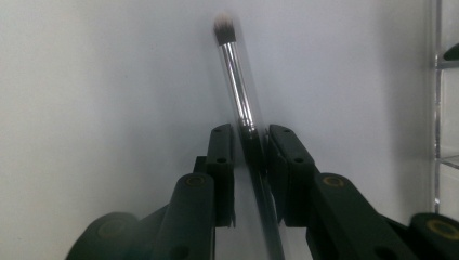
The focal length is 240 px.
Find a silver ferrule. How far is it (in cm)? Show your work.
Location: (228, 48)
Edge pixels: (227, 44), (249, 133)
Size in the image = sqrt((249 - 227)**2 + (133 - 44)**2) = 92 px
Actual size ~ 4.0 cm
Depth = focal length * actual size / size in the image = 240 * 4.0 / 92 = 10.4 cm
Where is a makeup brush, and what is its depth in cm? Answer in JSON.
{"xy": [223, 29], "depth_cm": 9.6}
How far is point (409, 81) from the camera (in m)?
0.102
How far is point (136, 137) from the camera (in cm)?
11.1
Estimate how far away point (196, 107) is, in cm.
10.7
